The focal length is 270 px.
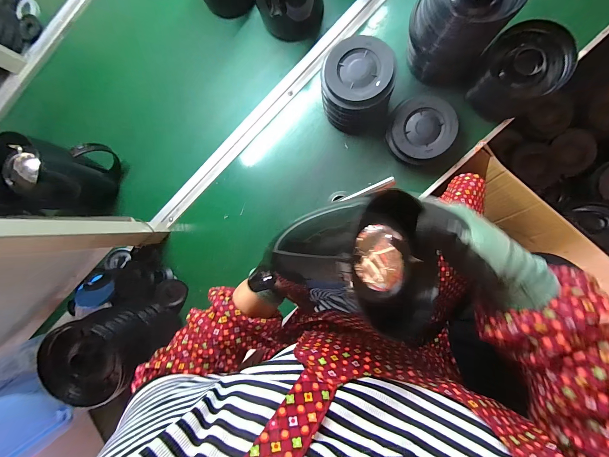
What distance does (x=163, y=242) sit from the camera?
0.612 m

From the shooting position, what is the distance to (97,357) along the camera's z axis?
44.8cm

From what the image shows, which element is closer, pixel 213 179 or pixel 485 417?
pixel 485 417

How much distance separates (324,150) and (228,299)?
0.344 meters

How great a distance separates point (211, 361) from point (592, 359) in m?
0.403

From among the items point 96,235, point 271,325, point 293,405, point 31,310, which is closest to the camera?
point 293,405

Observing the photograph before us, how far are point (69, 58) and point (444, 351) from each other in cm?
101.6

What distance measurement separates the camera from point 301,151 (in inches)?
21.93

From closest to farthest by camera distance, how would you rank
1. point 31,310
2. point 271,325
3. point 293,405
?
point 293,405
point 271,325
point 31,310

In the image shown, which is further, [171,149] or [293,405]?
[171,149]

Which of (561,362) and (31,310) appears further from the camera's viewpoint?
(31,310)

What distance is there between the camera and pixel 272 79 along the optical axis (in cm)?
59.1

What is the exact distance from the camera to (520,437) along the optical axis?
0.789ft

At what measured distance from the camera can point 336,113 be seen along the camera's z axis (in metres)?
0.510

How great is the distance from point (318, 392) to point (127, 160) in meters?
0.662

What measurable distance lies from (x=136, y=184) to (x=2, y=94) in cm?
45.1

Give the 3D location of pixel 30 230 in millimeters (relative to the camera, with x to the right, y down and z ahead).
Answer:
(-357, 3, 349)

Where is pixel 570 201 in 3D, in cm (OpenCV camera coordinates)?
(71.8, -7.4, 72.0)

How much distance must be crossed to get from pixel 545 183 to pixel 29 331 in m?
1.255

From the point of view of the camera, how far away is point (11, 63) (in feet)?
2.165

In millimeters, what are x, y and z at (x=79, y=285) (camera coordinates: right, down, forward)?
(-490, 125, 582)

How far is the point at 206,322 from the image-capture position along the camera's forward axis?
0.367 meters

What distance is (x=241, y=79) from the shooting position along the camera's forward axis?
598 mm
